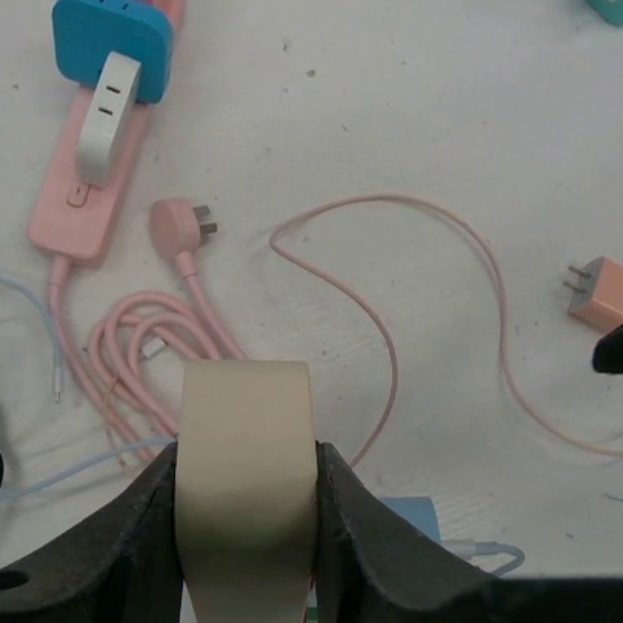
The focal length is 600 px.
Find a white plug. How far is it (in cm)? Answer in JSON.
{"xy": [116, 89], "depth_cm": 31.0}
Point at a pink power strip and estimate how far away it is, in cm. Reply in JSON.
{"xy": [74, 217], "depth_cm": 35.3}
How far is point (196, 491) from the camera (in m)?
0.115
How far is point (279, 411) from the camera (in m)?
0.126
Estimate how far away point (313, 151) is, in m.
0.416
